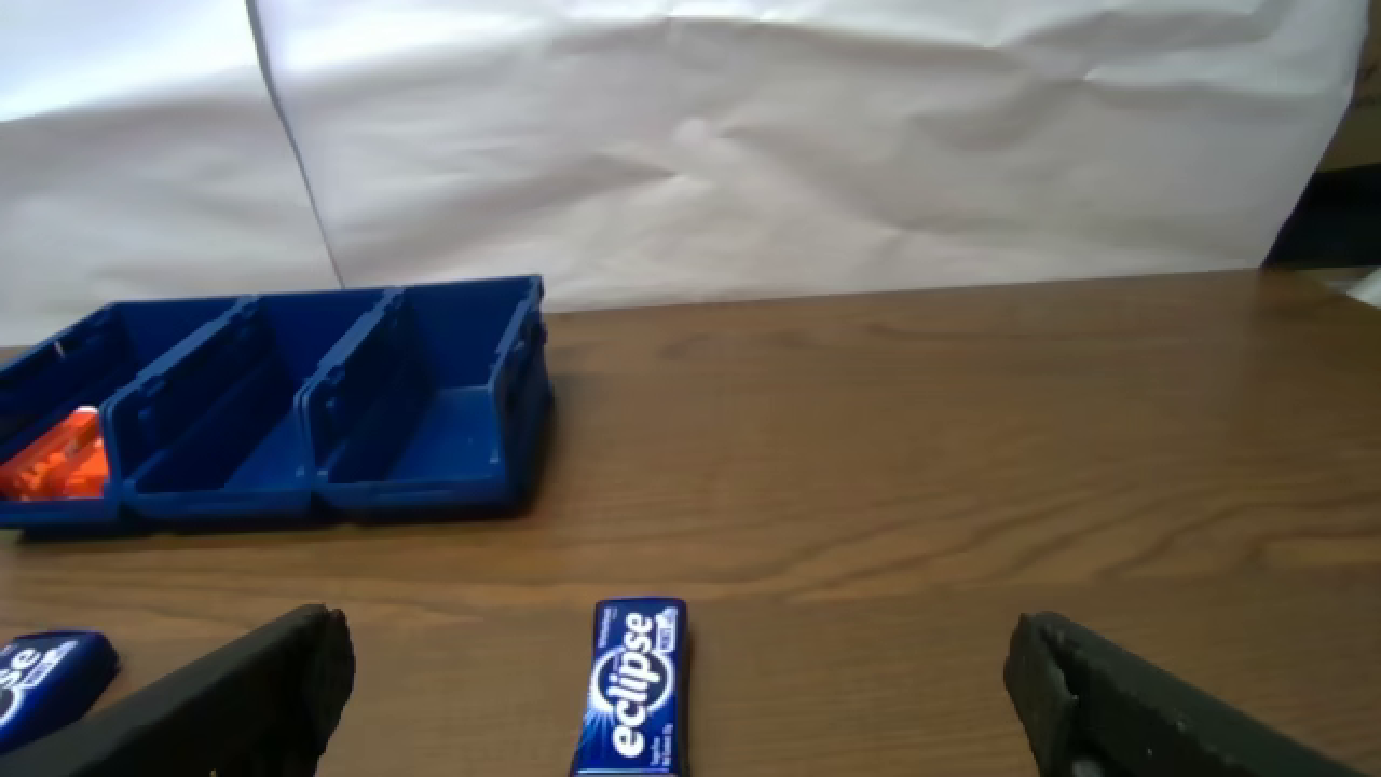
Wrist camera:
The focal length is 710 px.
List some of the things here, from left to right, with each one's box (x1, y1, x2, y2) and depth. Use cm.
orange plastic object: [0, 408, 108, 501]; 38.2 cm
blue plastic bin: [0, 298, 235, 529]; 43.8 cm
blue eclipse gum pack: [0, 630, 119, 753]; 27.1 cm
blue plastic bin: [106, 289, 388, 524]; 40.3 cm
blue plastic bin: [302, 276, 552, 514]; 48.1 cm
blue eclipse gum pack: [572, 598, 688, 775]; 24.3 cm

